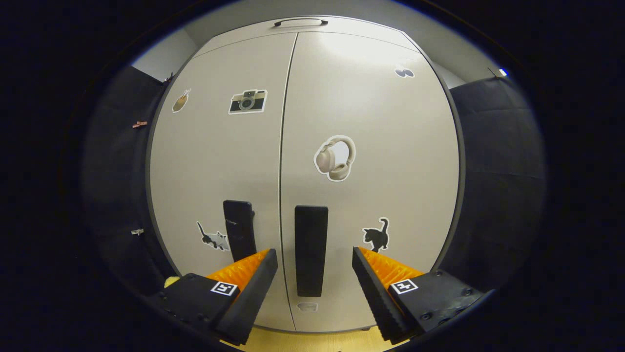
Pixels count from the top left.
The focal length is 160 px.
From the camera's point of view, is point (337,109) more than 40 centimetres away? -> No.
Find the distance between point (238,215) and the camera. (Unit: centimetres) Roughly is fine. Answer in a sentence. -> In this image, the depth of point (238,215) is roughly 13 centimetres.
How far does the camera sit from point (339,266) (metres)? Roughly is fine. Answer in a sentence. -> From where the picture was taken, point (339,266) is about 0.17 metres away.
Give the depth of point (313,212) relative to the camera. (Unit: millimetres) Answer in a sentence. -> From the viewpoint of this photo, point (313,212) is 133 millimetres away.
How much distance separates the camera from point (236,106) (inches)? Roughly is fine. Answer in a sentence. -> Seen from the camera, point (236,106) lies at a depth of 6 inches.
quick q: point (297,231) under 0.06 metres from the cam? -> No.
